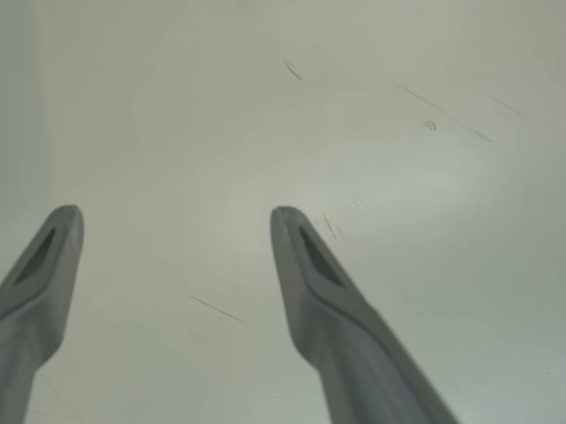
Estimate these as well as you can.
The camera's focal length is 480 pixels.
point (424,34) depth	86.5 cm
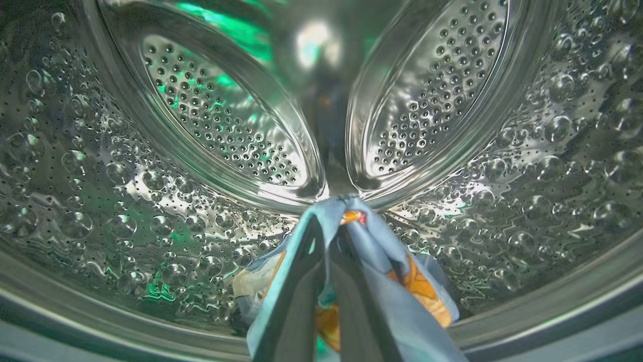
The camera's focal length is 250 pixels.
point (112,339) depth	13.9 cm
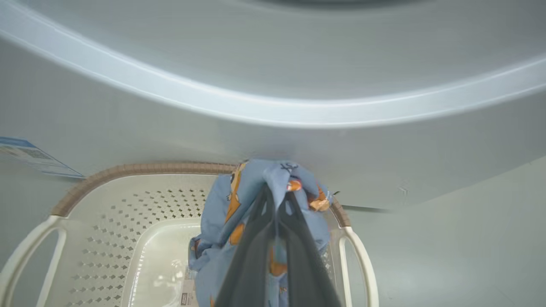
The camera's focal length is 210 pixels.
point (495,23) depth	11.4 cm
